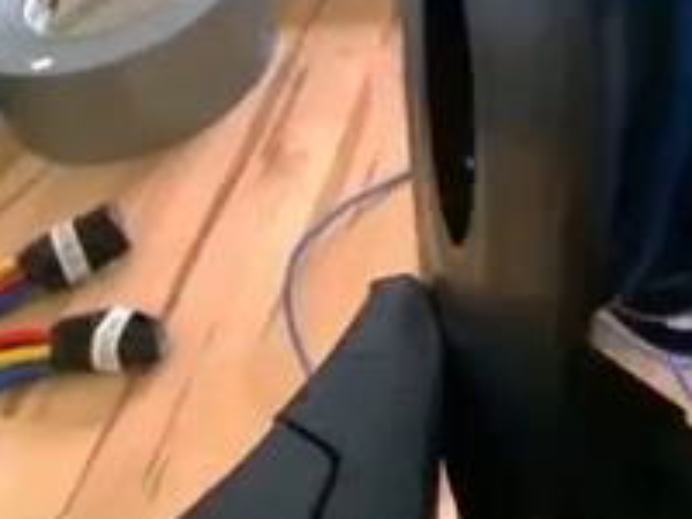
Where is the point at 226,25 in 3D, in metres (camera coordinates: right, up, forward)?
(-0.052, 0.102, 0.479)

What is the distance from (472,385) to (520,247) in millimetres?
15

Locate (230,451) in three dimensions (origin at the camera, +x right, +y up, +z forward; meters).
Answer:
(-0.037, -0.061, 0.364)

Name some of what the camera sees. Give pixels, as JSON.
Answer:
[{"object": "black spool", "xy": [499, 39]}]

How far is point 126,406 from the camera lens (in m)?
0.387

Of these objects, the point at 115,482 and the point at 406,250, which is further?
the point at 406,250

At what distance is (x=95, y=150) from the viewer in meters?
0.484

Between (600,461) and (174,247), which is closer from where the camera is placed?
(600,461)

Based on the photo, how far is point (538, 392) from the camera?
77 millimetres

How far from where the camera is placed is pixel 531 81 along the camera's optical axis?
0.074 m

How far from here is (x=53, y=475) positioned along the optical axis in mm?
374

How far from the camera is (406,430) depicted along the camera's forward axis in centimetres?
7.4

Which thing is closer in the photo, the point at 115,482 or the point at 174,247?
the point at 115,482

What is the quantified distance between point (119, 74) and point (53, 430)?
153mm

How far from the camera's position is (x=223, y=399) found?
380mm

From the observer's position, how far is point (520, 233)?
0.078m

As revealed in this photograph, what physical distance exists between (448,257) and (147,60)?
37.8 centimetres

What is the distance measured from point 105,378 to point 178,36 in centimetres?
14.9
